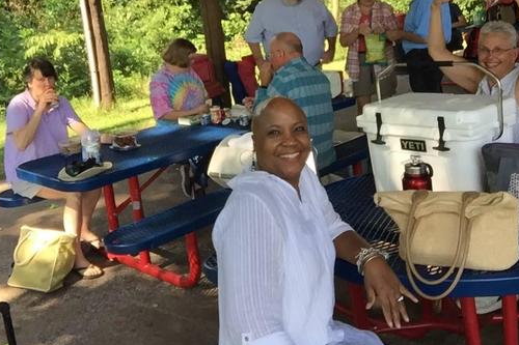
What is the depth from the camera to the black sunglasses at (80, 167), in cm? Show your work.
Edge pixels: (65, 172), (96, 160)
Physical size across the view ≈ 16.7 cm
Size in the image = √((96 - 65)² + (172 - 160)²) = 33 px
Focal length ≈ 660 px
Distance from the camera = focal length · physical size / size in the image = 660 · 16.7 / 33 = 334.0 cm
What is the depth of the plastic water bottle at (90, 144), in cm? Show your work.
Edge pixels: (95, 130), (96, 162)
Physical size across the view ≈ 17.2 cm
Size in the image = √((96 - 95)² + (162 - 130)²) = 32 px
Distance from the camera = focal length · physical size / size in the image = 660 · 17.2 / 32 = 354.8 cm
